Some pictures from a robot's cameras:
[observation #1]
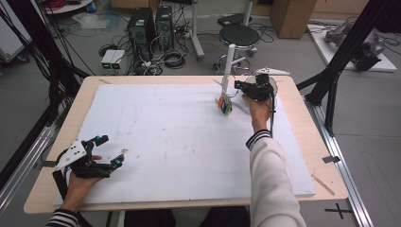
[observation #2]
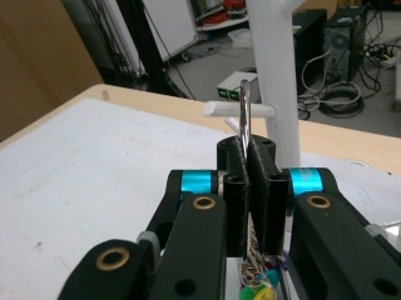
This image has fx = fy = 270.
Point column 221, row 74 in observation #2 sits 82 inches from the camera.
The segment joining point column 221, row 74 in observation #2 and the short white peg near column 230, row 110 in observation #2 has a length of 81 inches.
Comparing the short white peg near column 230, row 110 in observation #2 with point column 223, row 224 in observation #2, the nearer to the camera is point column 223, row 224 in observation #2.
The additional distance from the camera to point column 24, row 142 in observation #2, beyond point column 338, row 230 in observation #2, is 18 inches.
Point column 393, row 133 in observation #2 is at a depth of 46 inches.
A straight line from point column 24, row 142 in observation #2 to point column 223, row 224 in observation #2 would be 23 inches long.
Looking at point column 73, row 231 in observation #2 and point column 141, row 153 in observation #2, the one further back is point column 141, row 153 in observation #2.
